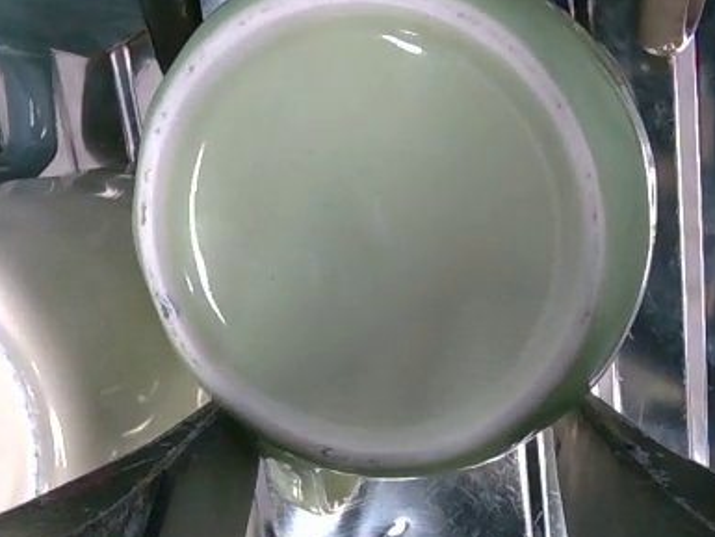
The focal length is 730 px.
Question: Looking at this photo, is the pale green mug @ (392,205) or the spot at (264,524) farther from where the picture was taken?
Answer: The more distant is the spot at (264,524).

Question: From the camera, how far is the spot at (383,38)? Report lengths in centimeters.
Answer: 10.0 centimeters from the camera.

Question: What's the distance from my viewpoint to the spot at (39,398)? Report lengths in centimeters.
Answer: Maybe 13.6 centimeters.

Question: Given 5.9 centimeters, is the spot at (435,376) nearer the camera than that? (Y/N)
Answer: N.

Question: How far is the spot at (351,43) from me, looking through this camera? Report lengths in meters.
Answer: It's roughly 0.101 meters from the lens.

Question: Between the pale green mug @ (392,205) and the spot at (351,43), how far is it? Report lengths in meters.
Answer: Just about 0.023 meters.

